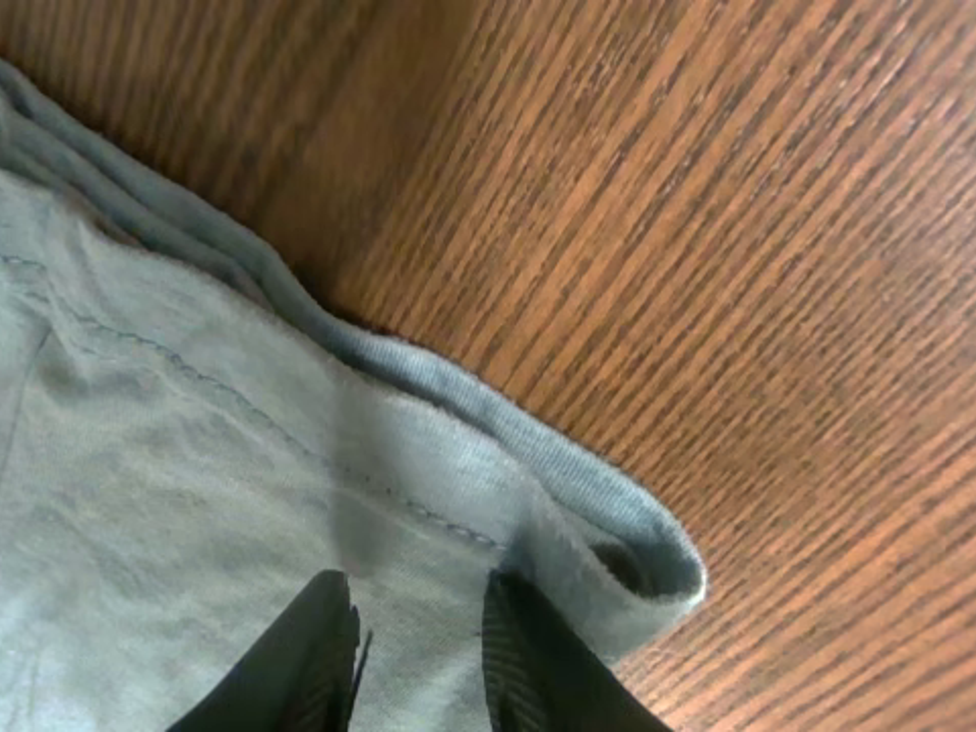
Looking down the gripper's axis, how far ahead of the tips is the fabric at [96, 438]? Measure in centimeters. The fabric at [96, 438] is 2.6 cm ahead.
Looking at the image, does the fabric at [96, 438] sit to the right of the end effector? No.
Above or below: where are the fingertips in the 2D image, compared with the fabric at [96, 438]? The fingertips appear below the fabric at [96, 438] in the 2D image.
